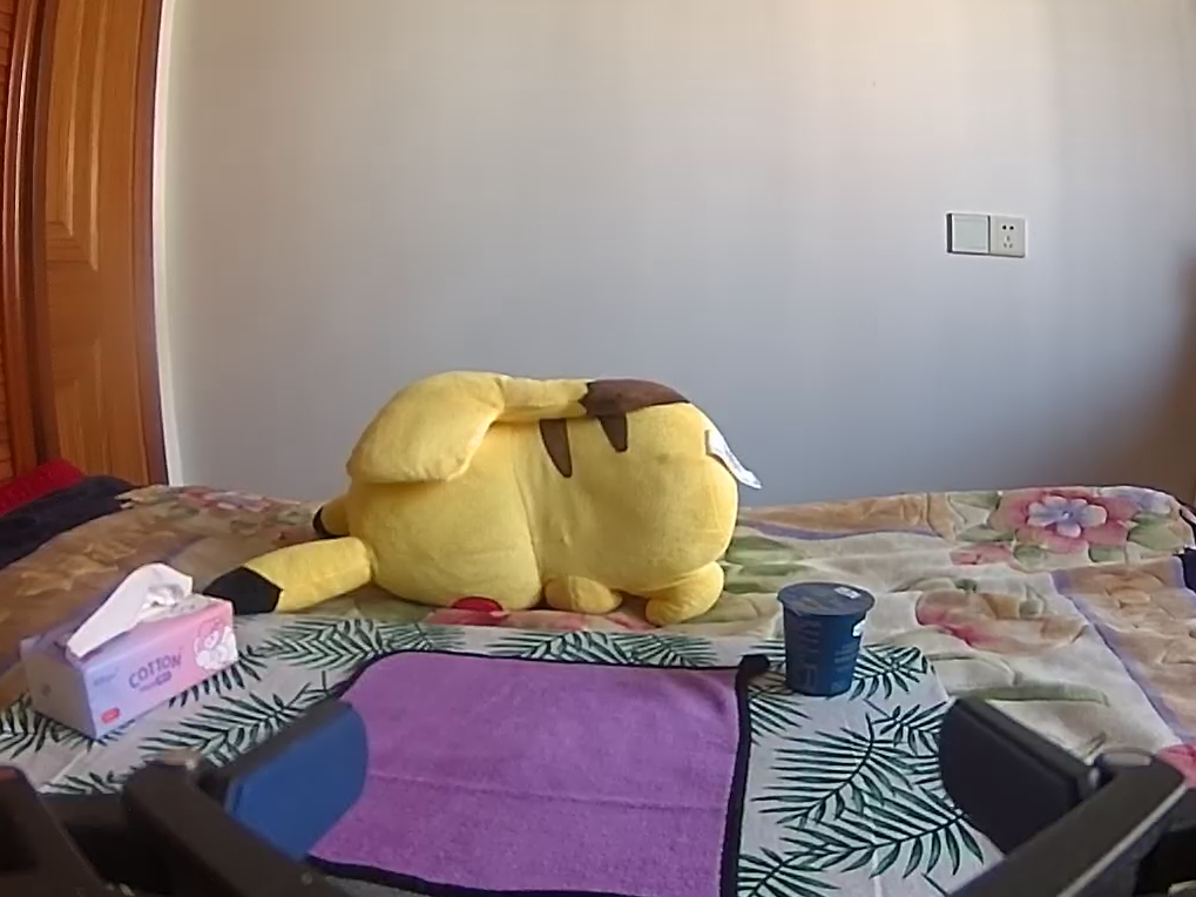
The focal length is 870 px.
Which horizontal direction in the frame leads the dark blue cup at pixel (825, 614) to the yellow plush toy?
Left.
For grasp planning: is the width of the dark blue cup less than 3 cm?
No.
